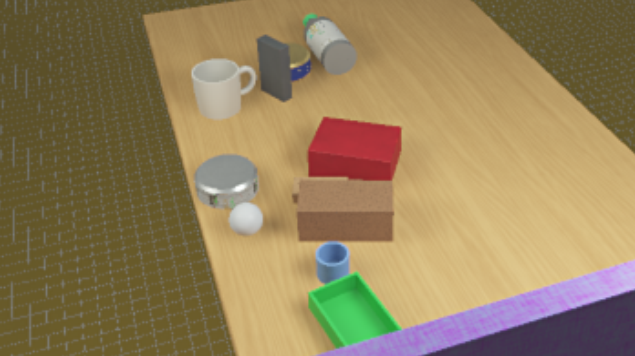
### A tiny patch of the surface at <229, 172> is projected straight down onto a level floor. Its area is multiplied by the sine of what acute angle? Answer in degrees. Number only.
90

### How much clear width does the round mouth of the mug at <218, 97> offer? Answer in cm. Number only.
6.7

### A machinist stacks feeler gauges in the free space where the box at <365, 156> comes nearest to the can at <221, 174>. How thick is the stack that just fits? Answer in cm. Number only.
7.1

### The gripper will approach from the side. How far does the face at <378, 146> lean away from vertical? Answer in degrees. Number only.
90

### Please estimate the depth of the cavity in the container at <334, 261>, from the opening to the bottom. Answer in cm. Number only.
2.9

